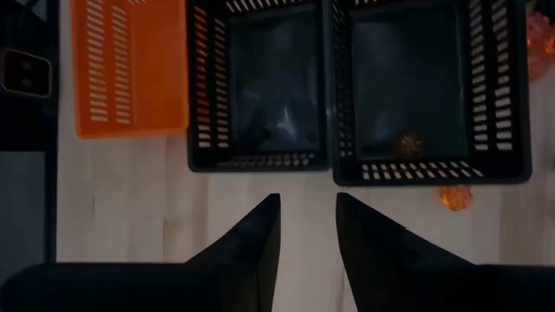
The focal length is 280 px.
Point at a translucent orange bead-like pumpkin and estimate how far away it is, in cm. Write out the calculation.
Position in the image: (455, 195)
Opposite edges: (440, 198), (472, 198)
Size in the image = 472 - 440 = 32 px
Physical size ~ 2.3 cm
Depth = focal length * physical size / size in the image = 280 * 2.3 / 32 = 20.1 cm
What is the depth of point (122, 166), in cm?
30.1
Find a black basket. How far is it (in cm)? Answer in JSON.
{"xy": [430, 74], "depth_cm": 21.9}
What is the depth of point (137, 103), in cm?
29.3
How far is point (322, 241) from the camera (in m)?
0.246
